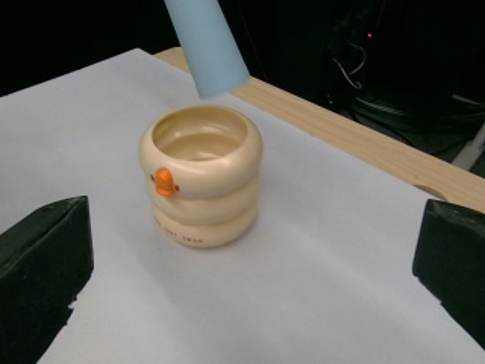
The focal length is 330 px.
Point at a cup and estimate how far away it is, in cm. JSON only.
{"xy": [200, 144], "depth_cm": 31.3}
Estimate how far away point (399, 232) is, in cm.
31.3
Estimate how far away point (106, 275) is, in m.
0.29
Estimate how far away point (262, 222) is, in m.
0.33
